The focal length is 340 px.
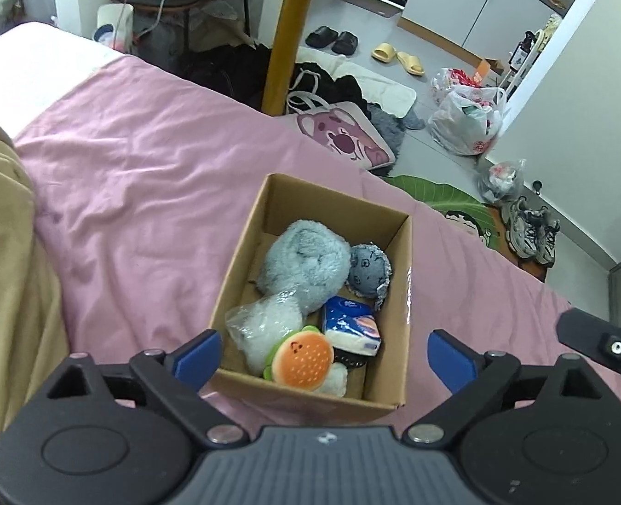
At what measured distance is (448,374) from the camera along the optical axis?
0.11 meters

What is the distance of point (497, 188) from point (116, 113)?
1.15 m

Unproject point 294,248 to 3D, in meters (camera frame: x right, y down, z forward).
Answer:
(-0.014, -0.004, 0.304)

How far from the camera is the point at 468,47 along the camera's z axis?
1748mm

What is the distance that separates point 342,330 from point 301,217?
0.411 feet

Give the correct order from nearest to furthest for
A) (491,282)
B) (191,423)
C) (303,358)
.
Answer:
(191,423) → (303,358) → (491,282)

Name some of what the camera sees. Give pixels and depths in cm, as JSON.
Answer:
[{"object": "pink bedsheet", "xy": [146, 203], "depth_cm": 36.0}]

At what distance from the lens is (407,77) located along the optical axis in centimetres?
147.5

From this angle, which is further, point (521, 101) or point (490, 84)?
point (490, 84)

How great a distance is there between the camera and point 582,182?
3.253 ft

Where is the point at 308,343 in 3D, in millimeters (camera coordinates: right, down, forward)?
(-2, 69, 252)

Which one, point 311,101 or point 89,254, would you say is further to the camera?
point 311,101

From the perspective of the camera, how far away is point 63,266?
29.4 cm

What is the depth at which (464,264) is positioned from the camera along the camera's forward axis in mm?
400

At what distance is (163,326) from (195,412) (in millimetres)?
254

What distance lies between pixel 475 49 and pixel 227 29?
1.57 metres

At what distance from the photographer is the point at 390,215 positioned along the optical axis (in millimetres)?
320

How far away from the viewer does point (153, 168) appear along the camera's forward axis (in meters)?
0.38
